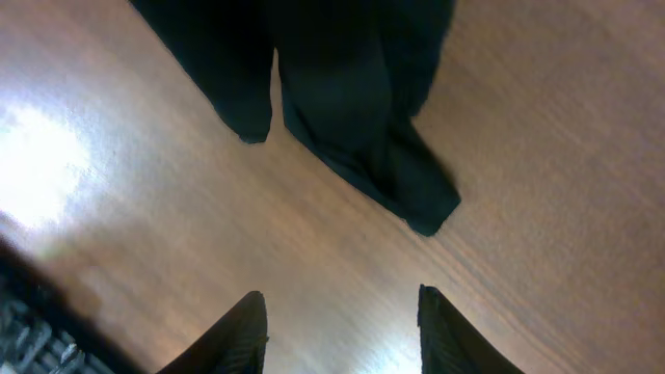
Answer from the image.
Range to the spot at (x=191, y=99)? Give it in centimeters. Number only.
36
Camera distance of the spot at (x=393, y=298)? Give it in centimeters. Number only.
35
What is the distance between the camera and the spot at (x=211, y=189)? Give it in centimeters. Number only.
36
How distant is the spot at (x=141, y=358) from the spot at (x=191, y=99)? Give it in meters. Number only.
0.30
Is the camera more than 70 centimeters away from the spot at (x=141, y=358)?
No.
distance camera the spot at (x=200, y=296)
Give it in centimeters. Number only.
37
